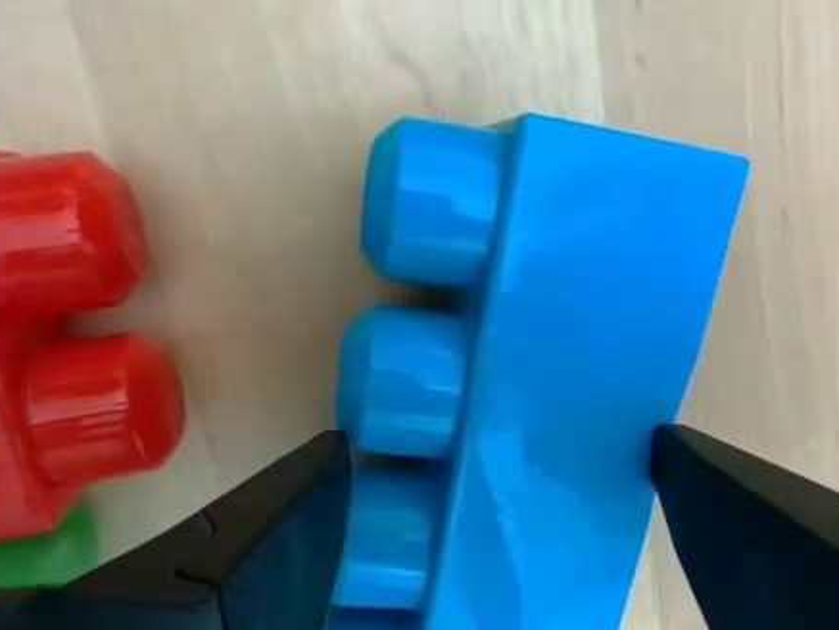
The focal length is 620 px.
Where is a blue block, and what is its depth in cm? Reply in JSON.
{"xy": [557, 218], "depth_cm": 9.1}
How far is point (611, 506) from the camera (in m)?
0.11
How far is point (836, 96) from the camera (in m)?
0.12
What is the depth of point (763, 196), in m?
0.13
